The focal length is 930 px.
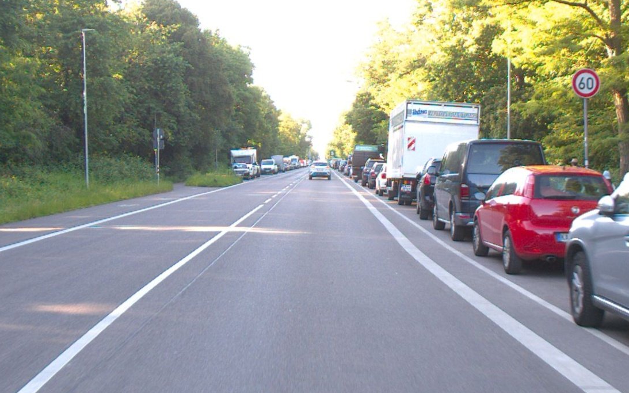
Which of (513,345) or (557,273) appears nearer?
(513,345)

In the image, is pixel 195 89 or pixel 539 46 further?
pixel 195 89

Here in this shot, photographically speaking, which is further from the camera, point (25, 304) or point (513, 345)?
point (25, 304)

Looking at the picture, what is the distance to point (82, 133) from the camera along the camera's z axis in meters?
59.8

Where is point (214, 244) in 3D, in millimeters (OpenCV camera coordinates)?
(-1843, 834, 17171)

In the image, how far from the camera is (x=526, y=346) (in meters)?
8.03

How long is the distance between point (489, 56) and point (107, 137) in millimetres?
26738

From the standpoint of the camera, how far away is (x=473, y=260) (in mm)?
15025

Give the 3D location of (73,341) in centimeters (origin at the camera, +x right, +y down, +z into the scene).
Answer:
(-203, 116, 787)

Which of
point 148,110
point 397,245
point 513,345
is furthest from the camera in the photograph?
point 148,110

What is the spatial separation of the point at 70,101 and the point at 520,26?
2787 centimetres

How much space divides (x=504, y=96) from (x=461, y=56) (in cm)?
330

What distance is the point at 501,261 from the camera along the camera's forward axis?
14964 mm

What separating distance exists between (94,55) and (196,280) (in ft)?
153

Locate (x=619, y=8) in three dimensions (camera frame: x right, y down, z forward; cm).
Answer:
(1117, -656, 3385)

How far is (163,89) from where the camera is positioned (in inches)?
2842

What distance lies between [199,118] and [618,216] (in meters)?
68.1

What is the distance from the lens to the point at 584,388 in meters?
6.50

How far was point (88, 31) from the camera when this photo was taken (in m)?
50.7

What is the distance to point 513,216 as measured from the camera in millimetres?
13200

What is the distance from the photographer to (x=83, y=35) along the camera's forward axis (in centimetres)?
5585

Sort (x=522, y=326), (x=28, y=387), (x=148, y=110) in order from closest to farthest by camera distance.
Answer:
(x=28, y=387)
(x=522, y=326)
(x=148, y=110)

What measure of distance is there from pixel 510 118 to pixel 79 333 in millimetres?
37899
